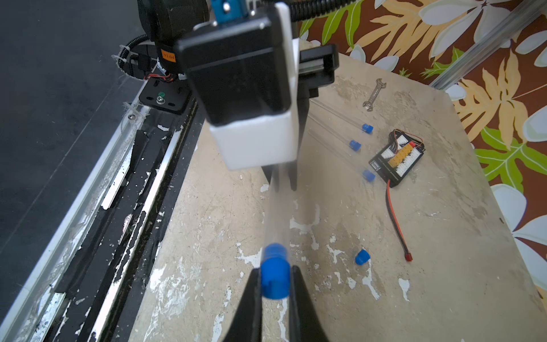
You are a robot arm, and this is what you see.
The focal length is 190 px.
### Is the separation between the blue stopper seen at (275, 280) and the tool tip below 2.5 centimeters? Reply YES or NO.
YES.

